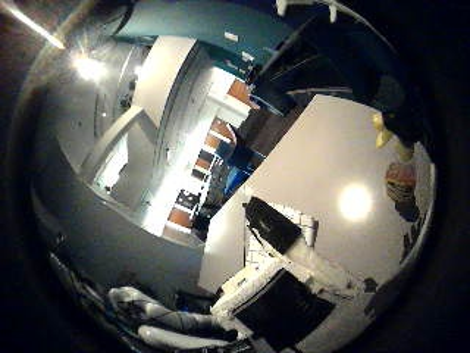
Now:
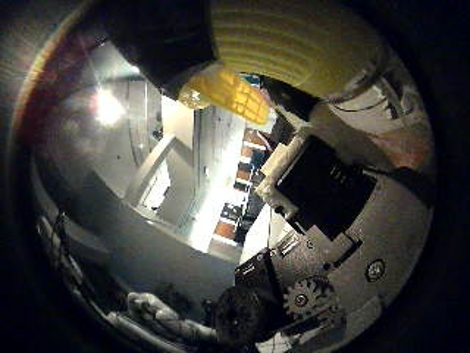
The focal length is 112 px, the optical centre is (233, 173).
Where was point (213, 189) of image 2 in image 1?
[171, 173]
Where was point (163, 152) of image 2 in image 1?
[127, 125]
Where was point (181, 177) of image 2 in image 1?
[140, 156]
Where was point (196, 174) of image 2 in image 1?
[156, 155]
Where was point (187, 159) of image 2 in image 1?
[150, 137]
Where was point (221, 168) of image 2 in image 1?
[182, 152]
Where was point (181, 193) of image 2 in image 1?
[138, 173]
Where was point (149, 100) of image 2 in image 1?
[128, 66]
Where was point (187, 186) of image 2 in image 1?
[145, 166]
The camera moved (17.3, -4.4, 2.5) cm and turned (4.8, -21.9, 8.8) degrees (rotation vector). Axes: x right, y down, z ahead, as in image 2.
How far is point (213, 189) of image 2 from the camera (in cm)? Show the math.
Same point in image 1: (171, 173)
Lens distortion: too large to triangulate
Estimated depth: about 609.5 cm
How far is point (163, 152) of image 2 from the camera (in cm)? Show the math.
Same point in image 1: (127, 125)
Lens distortion: too large to triangulate
Estimated depth: about 318.1 cm
